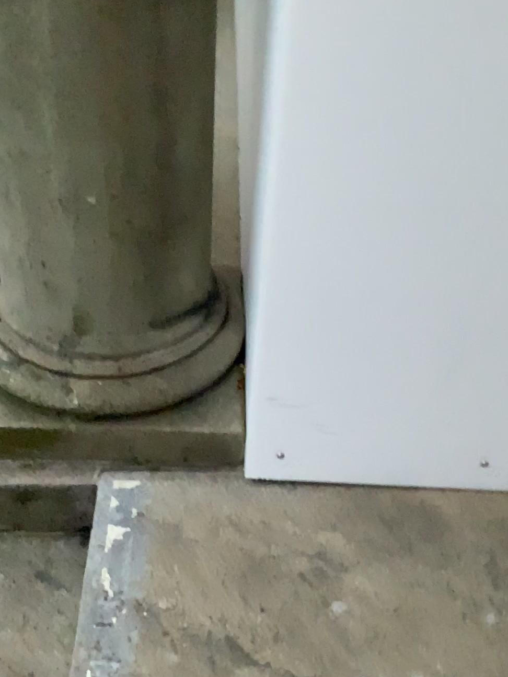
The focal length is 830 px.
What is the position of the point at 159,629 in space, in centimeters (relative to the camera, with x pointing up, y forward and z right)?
(-48, 134, -16)

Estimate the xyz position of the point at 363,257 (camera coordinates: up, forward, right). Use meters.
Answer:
(0.12, 1.29, 0.17)

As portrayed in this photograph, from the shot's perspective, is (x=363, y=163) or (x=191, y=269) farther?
(x=191, y=269)

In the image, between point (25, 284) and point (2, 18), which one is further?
point (25, 284)

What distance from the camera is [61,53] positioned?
3.92 ft

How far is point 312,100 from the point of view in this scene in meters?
1.13

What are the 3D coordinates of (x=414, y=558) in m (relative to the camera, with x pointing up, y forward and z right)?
(-0.40, 1.48, 0.29)

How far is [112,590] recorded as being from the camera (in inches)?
55.1

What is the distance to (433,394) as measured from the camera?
1.48m

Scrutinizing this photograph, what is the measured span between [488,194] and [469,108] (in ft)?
0.47

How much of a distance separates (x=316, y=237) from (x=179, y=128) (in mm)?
306

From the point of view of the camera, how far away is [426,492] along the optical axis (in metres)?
1.61

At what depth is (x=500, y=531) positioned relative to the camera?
153 centimetres

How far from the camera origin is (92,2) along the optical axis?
1.16 m

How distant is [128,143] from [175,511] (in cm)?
67

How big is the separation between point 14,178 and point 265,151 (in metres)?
0.44

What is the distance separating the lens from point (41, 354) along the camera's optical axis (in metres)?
1.54

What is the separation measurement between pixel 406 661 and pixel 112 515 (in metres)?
0.58

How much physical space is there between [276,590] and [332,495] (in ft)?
0.79

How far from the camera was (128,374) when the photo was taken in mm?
1552
